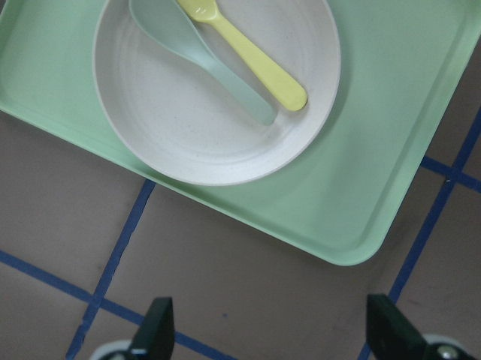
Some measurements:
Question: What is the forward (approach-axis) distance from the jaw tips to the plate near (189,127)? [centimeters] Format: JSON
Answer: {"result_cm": 15.5}

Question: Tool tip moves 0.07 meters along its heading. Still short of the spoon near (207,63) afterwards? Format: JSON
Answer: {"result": true}

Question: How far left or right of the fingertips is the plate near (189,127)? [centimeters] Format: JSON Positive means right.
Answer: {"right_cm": -6.0}

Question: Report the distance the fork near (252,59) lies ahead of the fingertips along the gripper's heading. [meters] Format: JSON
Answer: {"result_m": 0.153}

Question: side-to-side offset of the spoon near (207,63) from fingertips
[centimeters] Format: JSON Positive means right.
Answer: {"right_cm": -4.4}

